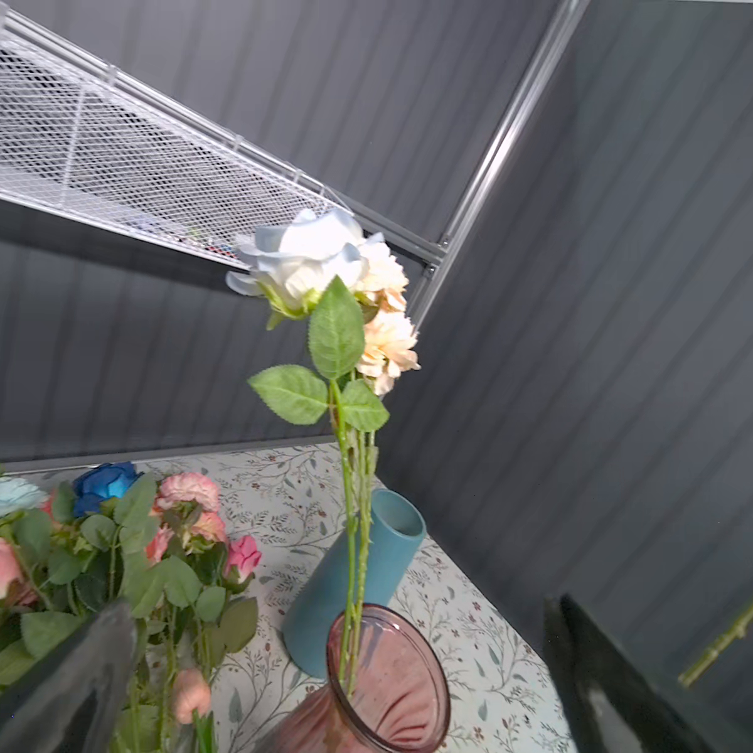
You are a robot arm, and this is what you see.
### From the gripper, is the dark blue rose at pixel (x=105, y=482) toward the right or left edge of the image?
left

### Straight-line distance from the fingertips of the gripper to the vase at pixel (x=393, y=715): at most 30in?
yes

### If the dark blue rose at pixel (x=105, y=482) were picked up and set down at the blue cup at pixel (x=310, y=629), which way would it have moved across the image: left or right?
right

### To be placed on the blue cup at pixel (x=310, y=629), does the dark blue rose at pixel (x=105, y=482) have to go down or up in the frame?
down

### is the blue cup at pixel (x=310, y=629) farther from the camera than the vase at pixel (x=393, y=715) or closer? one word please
farther

